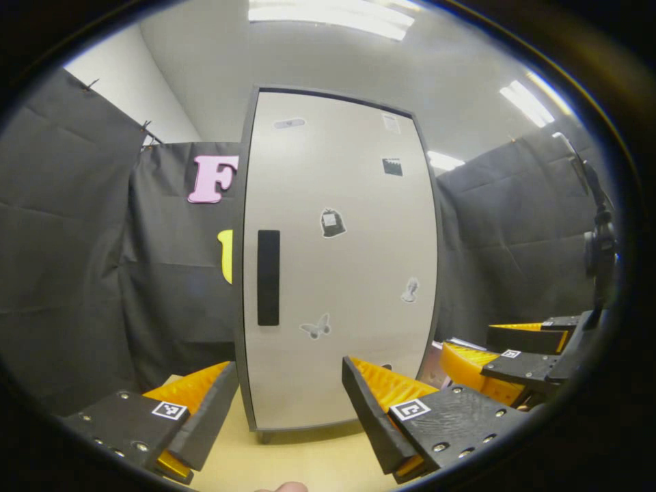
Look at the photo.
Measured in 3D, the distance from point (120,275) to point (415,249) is 1092 millimetres.
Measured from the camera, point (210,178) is 951 millimetres away.
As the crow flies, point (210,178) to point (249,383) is 1056 millimetres.
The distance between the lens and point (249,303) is 289 millimetres.
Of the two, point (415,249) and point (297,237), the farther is point (415,249).
